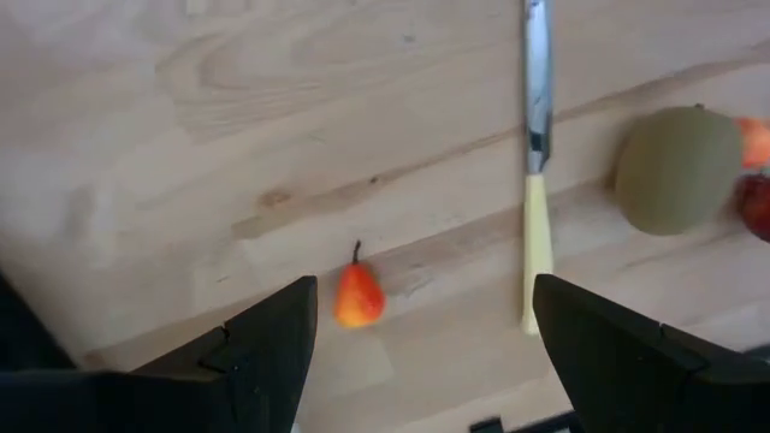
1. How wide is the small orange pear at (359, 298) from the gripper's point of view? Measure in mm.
roughly 25mm
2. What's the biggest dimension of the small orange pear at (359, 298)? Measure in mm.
roughly 50mm
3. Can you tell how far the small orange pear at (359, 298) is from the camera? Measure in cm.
roughly 22.7cm
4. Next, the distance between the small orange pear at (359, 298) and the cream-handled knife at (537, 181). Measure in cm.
roughly 12.5cm
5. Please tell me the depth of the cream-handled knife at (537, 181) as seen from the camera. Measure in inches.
roughly 9.0in
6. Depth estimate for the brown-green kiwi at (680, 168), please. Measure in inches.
roughly 7.9in
